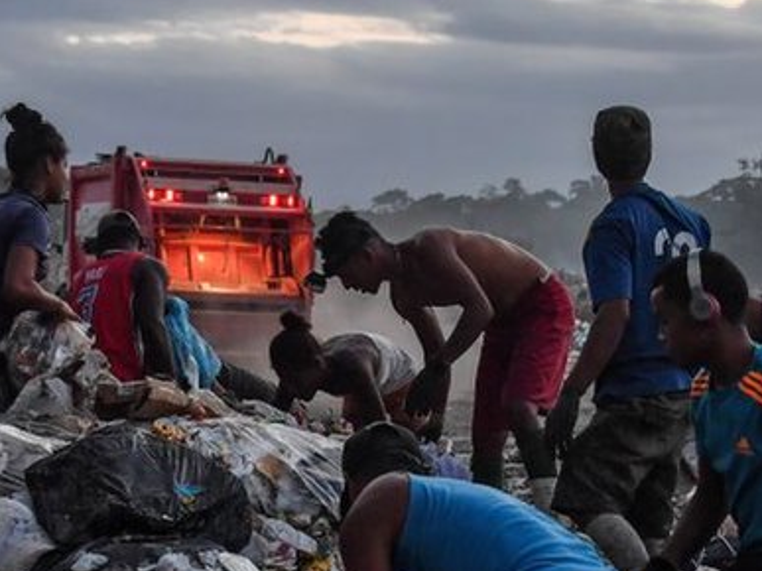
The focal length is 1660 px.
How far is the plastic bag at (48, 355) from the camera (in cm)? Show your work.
Edges: (1, 350), (95, 351)
True span ≈ 35.7 cm
Span in pixels = sqrt((95 - 1)^2 + (351 - 350)^2) = 94 px
Distance = focal length * true span / span in pixels = 1660 * 35.7 / 94 = 630.4 cm
